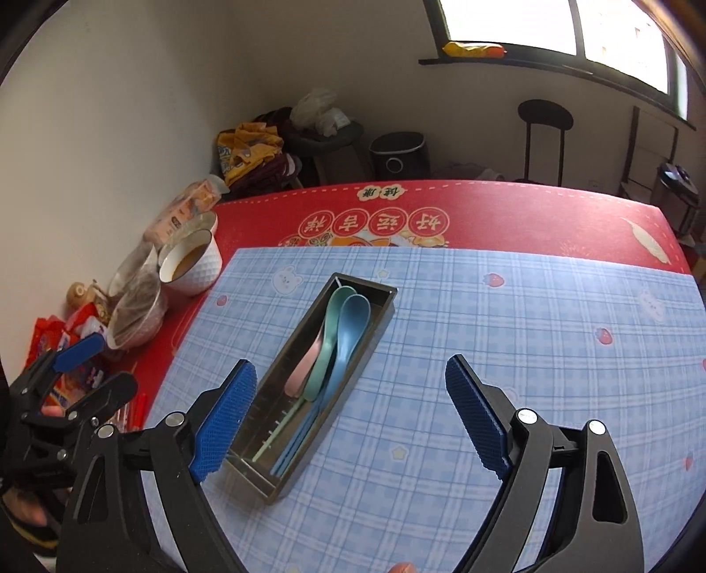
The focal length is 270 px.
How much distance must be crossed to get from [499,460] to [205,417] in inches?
3.66

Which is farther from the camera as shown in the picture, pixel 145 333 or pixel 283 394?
pixel 145 333

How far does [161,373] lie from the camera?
404 mm

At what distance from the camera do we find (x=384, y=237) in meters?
0.448

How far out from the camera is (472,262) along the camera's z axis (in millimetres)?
363

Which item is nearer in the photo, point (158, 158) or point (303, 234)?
point (303, 234)

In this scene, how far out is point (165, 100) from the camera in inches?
24.16

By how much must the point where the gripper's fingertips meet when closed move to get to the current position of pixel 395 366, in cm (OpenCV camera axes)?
(5.4, 5.0, 17.7)

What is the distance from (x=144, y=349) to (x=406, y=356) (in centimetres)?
53.2

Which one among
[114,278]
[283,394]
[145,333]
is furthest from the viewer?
[114,278]

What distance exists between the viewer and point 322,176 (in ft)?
3.672

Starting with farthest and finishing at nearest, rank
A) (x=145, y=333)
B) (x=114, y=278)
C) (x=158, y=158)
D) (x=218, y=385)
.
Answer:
(x=158, y=158) → (x=114, y=278) → (x=145, y=333) → (x=218, y=385)

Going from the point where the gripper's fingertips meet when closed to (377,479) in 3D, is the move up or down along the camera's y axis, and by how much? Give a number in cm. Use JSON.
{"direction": "down", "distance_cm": 15.6}

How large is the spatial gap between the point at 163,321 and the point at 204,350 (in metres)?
0.184

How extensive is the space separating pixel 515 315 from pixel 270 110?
4.562 ft

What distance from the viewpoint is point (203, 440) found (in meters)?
0.068

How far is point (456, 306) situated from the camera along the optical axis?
33.1cm

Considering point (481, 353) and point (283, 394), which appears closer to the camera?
point (481, 353)

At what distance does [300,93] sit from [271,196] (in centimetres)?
76.2

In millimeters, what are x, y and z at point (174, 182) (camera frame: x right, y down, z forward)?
(-606, -384, 751)

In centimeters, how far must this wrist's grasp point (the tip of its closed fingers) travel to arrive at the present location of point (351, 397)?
18.9

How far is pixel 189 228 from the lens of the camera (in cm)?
65.3

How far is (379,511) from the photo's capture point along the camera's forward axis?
0.208 metres

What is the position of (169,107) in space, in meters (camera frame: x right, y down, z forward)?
(-0.635, -0.658, 0.642)

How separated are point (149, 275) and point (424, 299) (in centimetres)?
56.7

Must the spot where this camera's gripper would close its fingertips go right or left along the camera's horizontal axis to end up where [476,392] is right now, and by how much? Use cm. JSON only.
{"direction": "right", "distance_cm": 4.4}

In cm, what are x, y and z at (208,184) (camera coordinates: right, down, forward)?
(-44.4, -34.3, 73.5)
